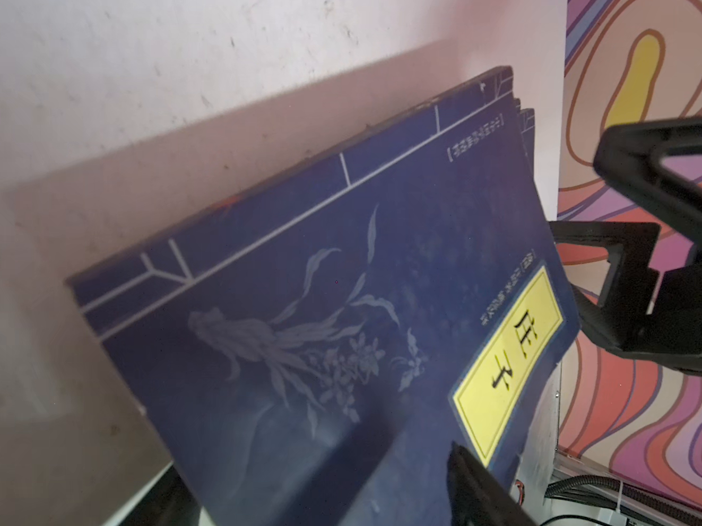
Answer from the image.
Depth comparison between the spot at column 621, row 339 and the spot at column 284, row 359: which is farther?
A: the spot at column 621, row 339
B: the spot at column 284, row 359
A
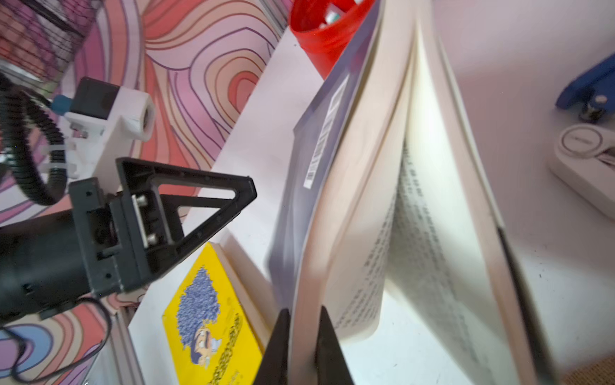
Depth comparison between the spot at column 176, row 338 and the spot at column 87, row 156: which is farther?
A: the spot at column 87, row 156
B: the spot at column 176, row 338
B
